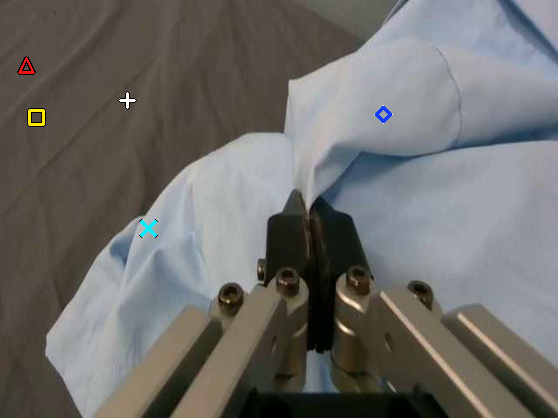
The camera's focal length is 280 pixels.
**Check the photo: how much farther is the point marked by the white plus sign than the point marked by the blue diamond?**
Along the optical axis, the point marked by the white plus sign is offset behind the point marked by the blue diamond by 14.8 cm.

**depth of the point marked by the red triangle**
The photo places the point marked by the red triangle at a depth of 30.3 cm.

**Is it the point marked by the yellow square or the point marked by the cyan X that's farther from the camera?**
Comparing the point marked by the cyan X and the point marked by the yellow square, the more distant object is the point marked by the yellow square.

